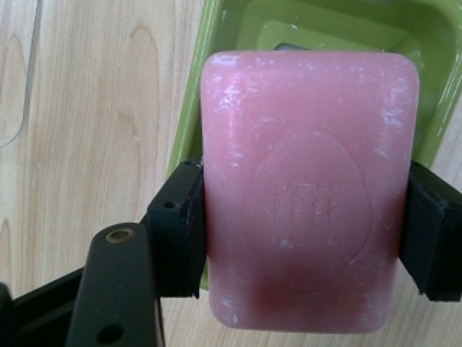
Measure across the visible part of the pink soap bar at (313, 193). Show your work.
Physical size ≈ 4.8 cm
Edge pixels: (205, 193), (404, 193)
Size in the image = 404 - 205 = 199 px
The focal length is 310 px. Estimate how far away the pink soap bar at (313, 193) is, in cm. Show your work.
Depth = focal length · physical size / size in the image = 310 · 4.8 / 199 = 7.5 cm
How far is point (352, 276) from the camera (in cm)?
7.7
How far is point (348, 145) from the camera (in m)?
0.07
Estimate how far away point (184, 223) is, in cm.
7.0
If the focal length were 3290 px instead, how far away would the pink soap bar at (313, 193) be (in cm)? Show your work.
Depth = focal length · physical size / size in the image = 3290 · 4.8 / 199 = 79.4 cm
